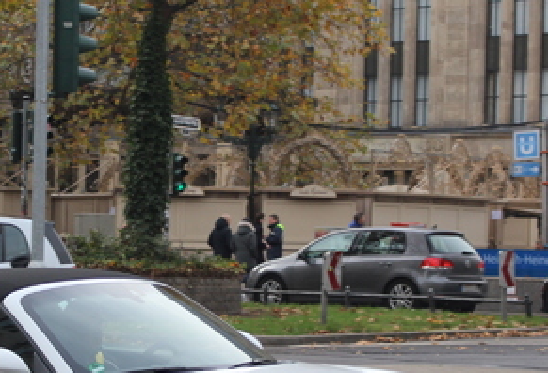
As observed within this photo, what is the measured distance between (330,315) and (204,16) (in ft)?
24.1

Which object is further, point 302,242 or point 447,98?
point 447,98

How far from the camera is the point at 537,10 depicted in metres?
69.6

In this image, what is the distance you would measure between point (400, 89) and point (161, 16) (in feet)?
158

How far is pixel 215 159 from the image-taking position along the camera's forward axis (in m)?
51.4

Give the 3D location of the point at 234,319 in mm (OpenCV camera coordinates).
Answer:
(-607, 2044, 24172)

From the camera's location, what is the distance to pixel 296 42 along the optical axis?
37958 millimetres

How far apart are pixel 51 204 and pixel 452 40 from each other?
30.3 meters

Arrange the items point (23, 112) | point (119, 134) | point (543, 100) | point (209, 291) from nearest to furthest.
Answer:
point (23, 112) < point (209, 291) < point (119, 134) < point (543, 100)

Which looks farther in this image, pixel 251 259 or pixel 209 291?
pixel 251 259

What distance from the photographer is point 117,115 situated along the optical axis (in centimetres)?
3366

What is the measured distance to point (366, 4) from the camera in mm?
28655

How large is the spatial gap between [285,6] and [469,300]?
21.7 ft

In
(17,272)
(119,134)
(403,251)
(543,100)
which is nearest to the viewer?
(17,272)

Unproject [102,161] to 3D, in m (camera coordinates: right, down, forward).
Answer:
(-5.14, -0.77, 47.01)

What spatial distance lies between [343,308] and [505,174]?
27.6 meters

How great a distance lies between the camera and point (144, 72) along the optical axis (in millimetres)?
26184

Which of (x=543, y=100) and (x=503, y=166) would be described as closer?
(x=503, y=166)

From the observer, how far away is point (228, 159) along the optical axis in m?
48.2

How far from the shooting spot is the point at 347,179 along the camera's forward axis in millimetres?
43824

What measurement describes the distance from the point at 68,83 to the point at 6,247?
18.0 ft

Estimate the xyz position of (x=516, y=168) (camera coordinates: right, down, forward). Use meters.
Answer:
(6.20, -0.45, 40.84)

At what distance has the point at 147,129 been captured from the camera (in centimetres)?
2654
